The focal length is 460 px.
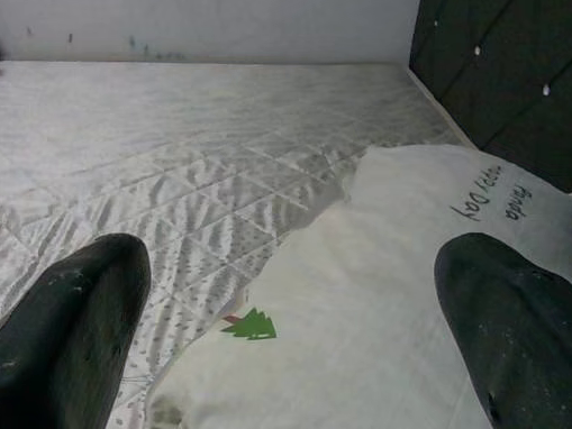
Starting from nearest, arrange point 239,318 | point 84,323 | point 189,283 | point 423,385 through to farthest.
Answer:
point 84,323, point 423,385, point 239,318, point 189,283

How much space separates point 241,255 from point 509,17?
64.8 centimetres

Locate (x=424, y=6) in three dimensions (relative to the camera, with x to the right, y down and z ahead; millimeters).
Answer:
(364, -551, 1247)

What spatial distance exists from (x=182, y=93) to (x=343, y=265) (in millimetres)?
863

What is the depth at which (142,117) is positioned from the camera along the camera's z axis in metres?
1.02

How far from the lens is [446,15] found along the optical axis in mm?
1103

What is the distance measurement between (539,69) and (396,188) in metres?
0.41

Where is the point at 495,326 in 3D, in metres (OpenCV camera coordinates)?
(0.036, 0.020, 0.081)

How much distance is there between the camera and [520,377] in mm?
73

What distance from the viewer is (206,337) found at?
38.2cm

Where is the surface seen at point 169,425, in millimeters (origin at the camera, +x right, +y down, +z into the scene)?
(-99, 178, 375)

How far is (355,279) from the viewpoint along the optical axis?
0.40 meters

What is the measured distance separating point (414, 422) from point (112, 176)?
2.221 feet

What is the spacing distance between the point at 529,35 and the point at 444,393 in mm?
691

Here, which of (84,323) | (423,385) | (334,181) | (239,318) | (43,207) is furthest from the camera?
(334,181)

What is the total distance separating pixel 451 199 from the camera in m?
0.49

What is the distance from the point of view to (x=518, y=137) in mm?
806

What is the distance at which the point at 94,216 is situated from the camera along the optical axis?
2.349ft

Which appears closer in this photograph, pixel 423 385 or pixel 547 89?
pixel 423 385

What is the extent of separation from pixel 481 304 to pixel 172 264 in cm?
58.3

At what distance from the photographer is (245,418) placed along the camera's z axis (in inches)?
12.97

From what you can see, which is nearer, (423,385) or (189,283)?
(423,385)

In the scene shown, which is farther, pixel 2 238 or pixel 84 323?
pixel 2 238
